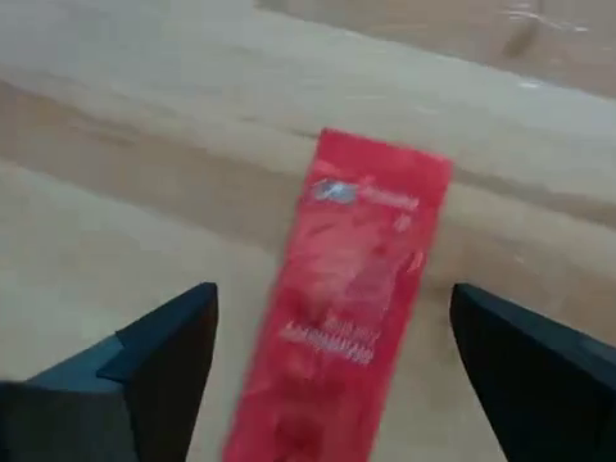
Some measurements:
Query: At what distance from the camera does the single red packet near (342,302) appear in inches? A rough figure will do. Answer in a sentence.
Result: Judging by eye, the single red packet near (342,302) is 6in from the camera.
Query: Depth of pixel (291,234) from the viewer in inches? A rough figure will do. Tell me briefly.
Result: The picture puts pixel (291,234) at a depth of 6in.
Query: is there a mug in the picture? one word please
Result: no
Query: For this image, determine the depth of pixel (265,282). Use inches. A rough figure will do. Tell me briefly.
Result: The depth at pixel (265,282) is 6in.
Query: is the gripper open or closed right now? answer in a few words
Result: it's open
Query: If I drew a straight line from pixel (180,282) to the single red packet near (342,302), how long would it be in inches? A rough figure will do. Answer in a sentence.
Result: The direct distance between pixel (180,282) and the single red packet near (342,302) works out to 2in.
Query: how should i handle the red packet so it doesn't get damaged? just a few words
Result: grip it gently, don't squeeze
